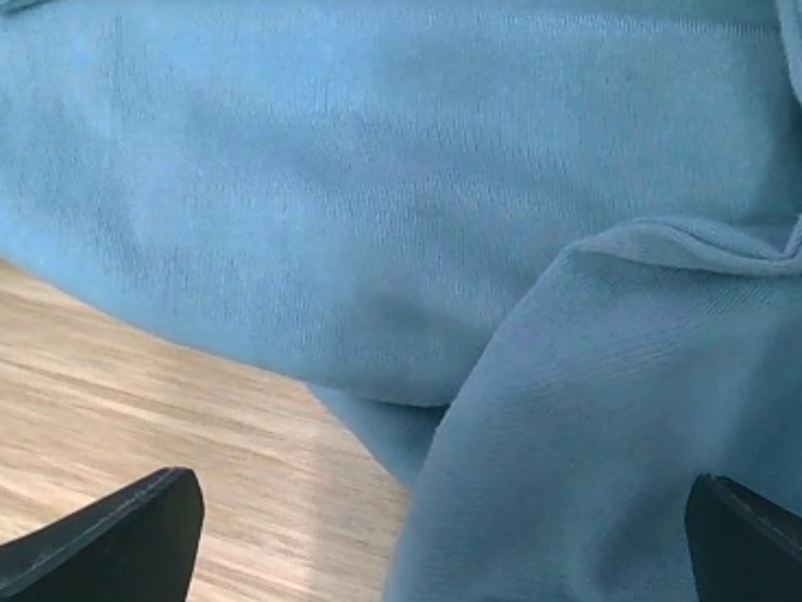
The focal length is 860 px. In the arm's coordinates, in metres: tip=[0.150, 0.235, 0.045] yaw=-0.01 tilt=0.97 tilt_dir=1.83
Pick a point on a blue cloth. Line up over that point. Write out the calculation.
Blue cloth: pixel (622, 186)
Where the gripper would land: (438, 501)
Error right in the picture ≈ 0.030 m
Error up in the picture ≈ 0.055 m
Picture right, in the arm's axes = (cos(yaw), sin(yaw)) = (cos(-0.01), sin(-0.01)) = (1.000, -0.010)
Picture up, in the arm's axes = (-sin(yaw), cos(yaw)) = (0.010, 1.000)
Move = error right × picture right + error up × picture up = 0.030 × (1.000, -0.010) + 0.055 × (0.010, 1.000) = (0.031, 0.055) m
Target = tip + move = (0.150, 0.235) + (0.031, 0.055) = (0.181, 0.290) m
Distance to move = √(0.031² + 0.055²) = 0.063 m
Already lined up (within 0.02 m)? 0.063 ≥ 0.02, so no
